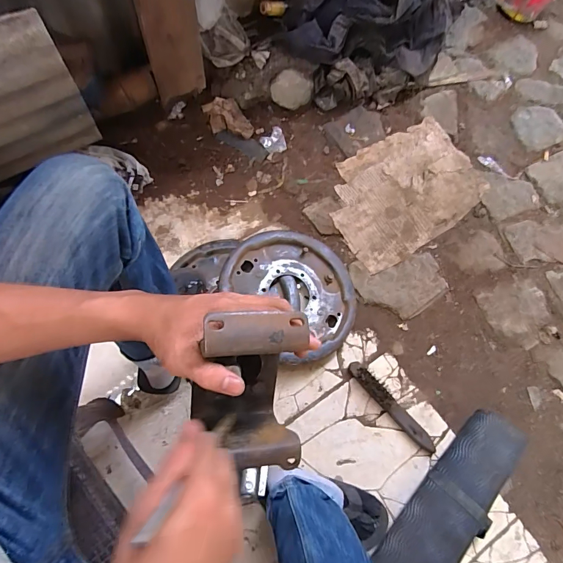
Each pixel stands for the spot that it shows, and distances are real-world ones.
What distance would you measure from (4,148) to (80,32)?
290 mm

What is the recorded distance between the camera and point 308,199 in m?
0.952

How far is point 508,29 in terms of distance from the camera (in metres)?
1.192

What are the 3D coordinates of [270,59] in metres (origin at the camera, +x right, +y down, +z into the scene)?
(-0.028, -0.551, 0.946)

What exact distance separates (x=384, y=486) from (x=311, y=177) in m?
0.719

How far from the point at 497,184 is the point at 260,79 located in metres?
0.669

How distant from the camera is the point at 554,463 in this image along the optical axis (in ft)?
2.593

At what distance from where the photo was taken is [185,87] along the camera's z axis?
3.038ft

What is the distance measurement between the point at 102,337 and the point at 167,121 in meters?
0.814

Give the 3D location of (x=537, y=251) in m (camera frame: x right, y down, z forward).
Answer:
(0.639, -0.074, 0.951)

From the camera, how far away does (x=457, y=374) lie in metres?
0.845

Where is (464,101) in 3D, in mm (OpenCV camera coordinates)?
(526, -517, 1091)

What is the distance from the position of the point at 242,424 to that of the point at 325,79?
90.3 centimetres

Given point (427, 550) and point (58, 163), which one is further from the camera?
point (427, 550)

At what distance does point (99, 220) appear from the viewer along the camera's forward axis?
15.19 inches

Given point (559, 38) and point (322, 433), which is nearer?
point (322, 433)

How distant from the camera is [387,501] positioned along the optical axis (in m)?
0.756

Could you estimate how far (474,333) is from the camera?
872 millimetres

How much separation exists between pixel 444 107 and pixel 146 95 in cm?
79.4

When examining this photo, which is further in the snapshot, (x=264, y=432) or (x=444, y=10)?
(x=444, y=10)

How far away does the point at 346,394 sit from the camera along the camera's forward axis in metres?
0.817

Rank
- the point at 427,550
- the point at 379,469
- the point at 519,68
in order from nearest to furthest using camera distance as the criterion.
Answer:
1. the point at 427,550
2. the point at 379,469
3. the point at 519,68

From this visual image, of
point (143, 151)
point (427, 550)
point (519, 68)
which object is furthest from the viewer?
point (519, 68)
